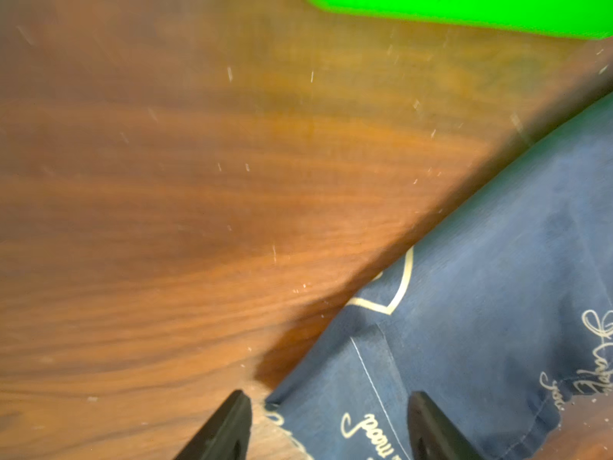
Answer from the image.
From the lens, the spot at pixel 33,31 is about 14 centimeters away.
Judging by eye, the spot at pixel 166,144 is 15 centimeters from the camera.
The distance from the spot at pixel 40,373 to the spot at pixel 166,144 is 12 centimeters.
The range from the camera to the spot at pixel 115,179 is 14 centimeters.
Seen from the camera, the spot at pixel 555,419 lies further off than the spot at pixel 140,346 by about 7 centimeters.
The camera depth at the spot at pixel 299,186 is 17 centimeters.
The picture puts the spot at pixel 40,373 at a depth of 14 centimeters.
